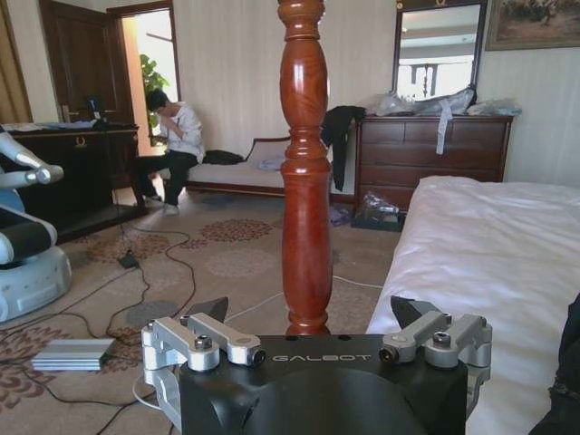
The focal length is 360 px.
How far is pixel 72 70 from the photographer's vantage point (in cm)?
384.5

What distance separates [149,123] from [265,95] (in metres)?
1.874

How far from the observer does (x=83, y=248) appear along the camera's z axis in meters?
2.519

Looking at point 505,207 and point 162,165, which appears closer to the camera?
point 505,207

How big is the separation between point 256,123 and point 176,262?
2.113 metres

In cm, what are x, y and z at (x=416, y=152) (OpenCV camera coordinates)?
(103.0, -57.5, 295.1)

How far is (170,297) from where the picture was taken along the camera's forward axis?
1860 mm

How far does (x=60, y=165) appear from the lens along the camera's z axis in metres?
2.585

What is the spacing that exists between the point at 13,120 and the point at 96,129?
2.302 metres

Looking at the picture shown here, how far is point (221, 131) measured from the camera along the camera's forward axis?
13.366 ft

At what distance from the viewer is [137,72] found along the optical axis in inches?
178.13

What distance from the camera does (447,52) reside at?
10.012 ft

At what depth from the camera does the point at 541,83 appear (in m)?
2.917

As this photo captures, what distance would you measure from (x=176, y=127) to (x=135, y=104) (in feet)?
5.122

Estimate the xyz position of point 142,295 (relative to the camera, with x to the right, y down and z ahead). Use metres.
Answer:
(-0.789, 0.390, 1.881)

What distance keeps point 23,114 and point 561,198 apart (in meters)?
5.155

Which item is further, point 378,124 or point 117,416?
point 378,124

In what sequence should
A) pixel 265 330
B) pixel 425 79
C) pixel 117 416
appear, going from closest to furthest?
pixel 117 416 → pixel 265 330 → pixel 425 79

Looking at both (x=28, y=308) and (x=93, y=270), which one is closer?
(x=28, y=308)

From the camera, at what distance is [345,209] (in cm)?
325.5

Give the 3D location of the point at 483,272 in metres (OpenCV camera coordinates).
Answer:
(0.351, 0.092, 0.651)

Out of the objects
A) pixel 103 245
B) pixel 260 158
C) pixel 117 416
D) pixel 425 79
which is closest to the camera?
pixel 117 416

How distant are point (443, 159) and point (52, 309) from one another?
2828 mm
